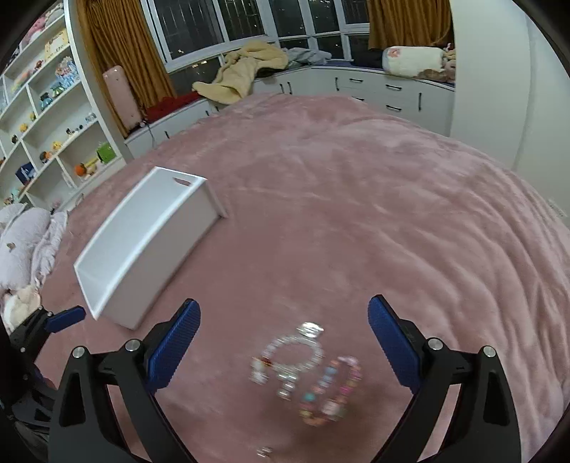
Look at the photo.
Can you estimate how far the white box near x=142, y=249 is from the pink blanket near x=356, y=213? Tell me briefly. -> Best guess: 34.4 cm.
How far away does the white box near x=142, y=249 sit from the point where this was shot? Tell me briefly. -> Close to 27.0 cm.
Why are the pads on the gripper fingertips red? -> They aren't red, they're dark blue.
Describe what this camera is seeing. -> A wrist or gripper camera looks over a bed with a wrinkled pink cover, where beaded bracelets and an open white box lie, with shelves, cabinets and windows behind.
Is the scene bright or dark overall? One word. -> Bright
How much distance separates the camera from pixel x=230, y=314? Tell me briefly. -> Close to 28.6 cm.
